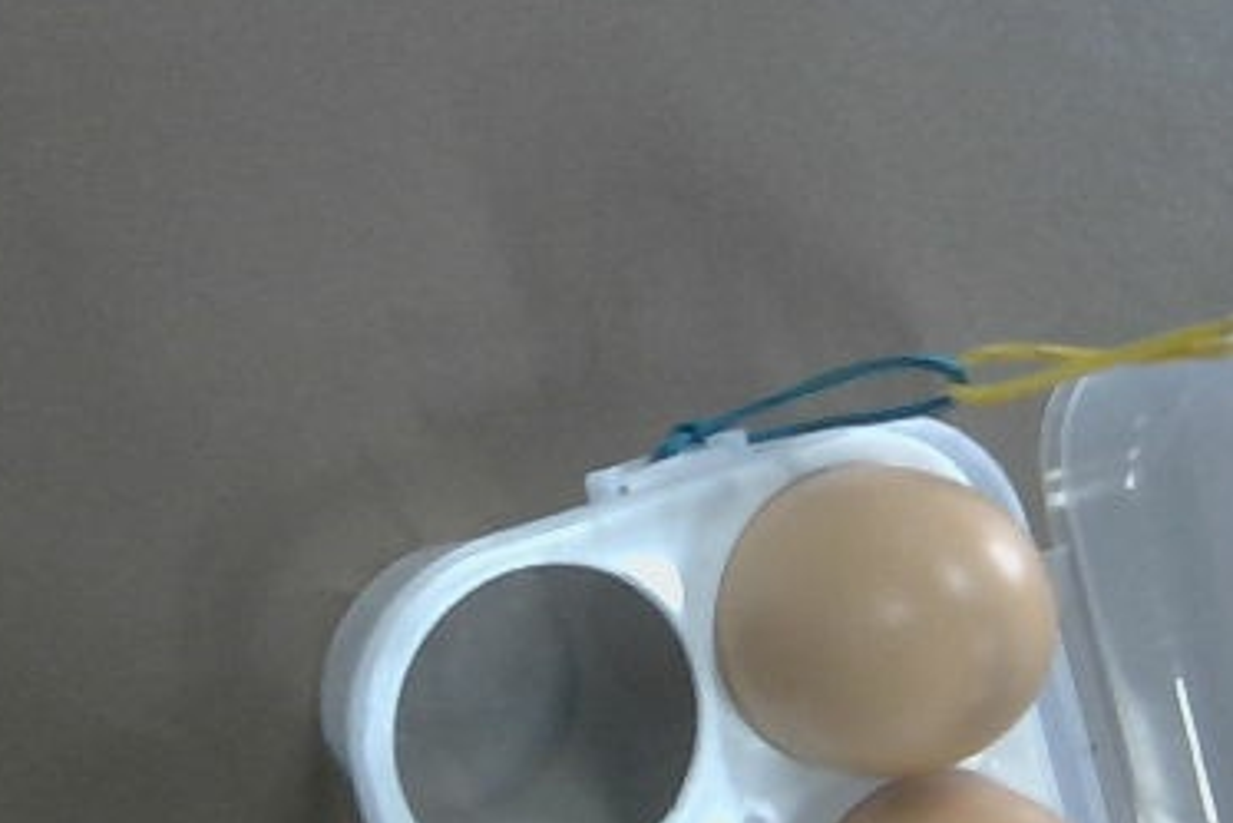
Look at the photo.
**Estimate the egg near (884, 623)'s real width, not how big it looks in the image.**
4.5 centimetres

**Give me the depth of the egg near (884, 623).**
20.0 centimetres

